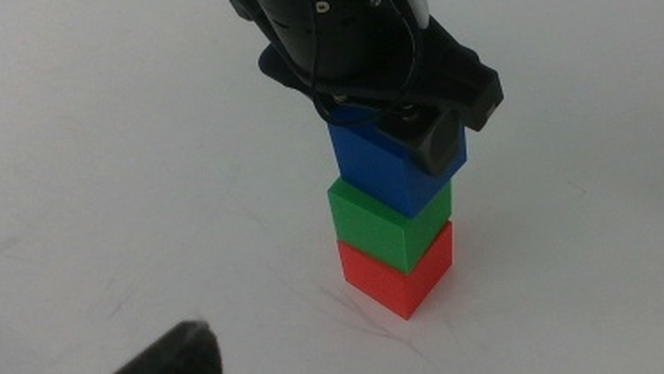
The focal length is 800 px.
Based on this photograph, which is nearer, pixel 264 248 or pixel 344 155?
pixel 344 155

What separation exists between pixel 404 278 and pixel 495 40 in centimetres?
25.0

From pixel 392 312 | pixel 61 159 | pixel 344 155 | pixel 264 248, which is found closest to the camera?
pixel 344 155

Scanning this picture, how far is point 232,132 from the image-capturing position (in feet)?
1.98

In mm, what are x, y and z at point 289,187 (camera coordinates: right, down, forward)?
(-30, 1, 569)

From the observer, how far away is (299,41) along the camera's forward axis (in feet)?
1.02

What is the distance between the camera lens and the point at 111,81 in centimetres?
64.5

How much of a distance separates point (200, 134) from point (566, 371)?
0.31 meters

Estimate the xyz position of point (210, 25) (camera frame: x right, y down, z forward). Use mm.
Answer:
(-98, -131, 666)

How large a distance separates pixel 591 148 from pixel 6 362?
407mm

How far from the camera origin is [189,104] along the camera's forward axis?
0.62 m

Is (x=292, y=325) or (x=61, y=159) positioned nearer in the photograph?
(x=292, y=325)

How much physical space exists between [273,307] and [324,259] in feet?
0.15

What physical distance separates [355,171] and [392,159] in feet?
0.15

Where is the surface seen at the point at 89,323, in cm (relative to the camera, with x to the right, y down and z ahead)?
(-15.0, 8.5, 53.1)

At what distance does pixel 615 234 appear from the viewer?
1.713 ft

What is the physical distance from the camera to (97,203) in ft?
1.91

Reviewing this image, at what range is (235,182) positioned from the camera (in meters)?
0.58

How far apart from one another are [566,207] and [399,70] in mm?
258

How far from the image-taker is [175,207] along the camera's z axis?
573 millimetres

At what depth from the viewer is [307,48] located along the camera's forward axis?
0.31m

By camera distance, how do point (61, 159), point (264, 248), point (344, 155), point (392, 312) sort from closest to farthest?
point (344, 155), point (392, 312), point (264, 248), point (61, 159)

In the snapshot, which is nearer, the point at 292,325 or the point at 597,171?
the point at 292,325
